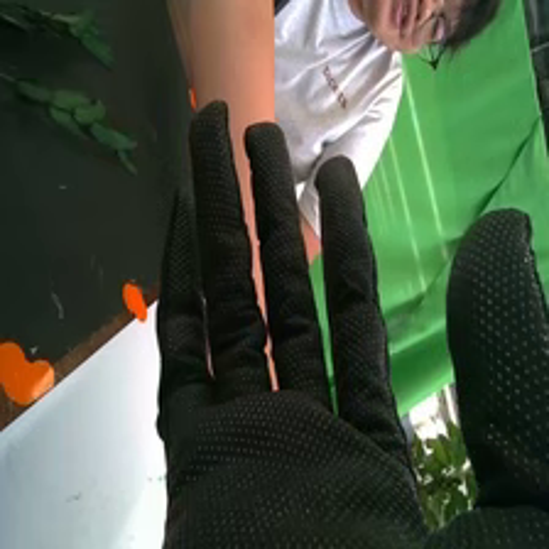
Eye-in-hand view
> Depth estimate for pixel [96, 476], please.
~6.4 in
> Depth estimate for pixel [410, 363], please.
~60.7 in
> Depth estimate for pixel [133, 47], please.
~11.5 in
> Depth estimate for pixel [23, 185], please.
~6.3 in
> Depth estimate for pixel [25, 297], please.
~5.9 in
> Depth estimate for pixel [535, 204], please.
~48.8 in
